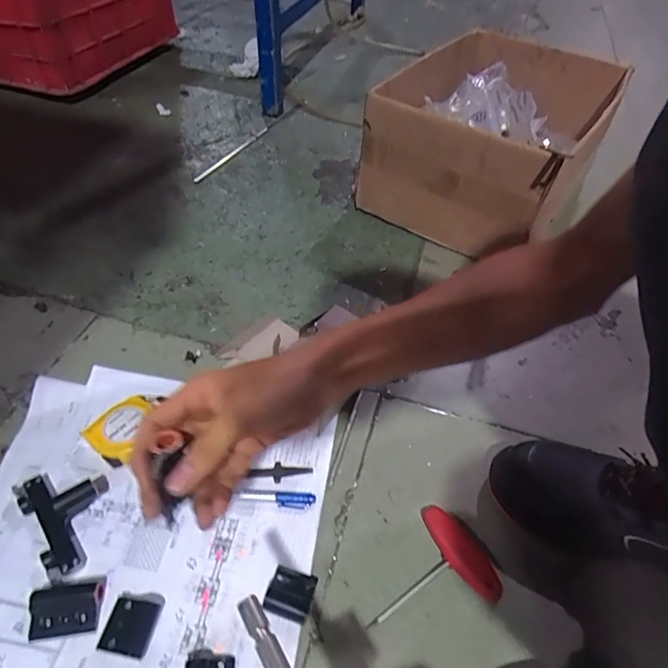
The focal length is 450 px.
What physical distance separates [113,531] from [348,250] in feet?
1.634

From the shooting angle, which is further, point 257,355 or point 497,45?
point 497,45

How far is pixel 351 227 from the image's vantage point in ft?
2.511

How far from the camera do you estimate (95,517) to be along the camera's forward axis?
0.437 m

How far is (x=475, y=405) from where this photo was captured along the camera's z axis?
1.809 ft

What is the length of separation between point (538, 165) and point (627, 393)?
30.8 centimetres

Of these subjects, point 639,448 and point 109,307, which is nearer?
point 639,448

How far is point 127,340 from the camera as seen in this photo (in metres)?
0.581

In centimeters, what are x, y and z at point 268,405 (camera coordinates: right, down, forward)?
(-4.4, 4.8, 30.3)

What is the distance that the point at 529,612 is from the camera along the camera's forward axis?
0.409 m

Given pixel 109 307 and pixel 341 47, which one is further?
pixel 341 47

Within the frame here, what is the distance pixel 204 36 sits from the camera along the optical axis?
1136mm

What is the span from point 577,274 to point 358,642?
1.168 ft

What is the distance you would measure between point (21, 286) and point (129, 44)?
63.2 cm

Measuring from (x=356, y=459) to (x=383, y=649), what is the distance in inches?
6.88

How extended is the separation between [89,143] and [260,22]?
388 mm

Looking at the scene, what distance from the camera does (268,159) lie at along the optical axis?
0.863 m

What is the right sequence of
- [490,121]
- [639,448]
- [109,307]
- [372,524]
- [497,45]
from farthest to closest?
[497,45] > [490,121] > [109,307] > [639,448] > [372,524]

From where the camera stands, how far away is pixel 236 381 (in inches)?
12.10

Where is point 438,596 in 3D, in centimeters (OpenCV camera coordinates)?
(9.6, 23.9, 41.0)

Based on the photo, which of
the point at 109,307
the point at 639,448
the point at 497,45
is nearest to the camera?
the point at 639,448

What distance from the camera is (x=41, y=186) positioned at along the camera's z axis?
0.889 metres

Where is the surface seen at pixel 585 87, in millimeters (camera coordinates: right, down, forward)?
(432, -423, 770)
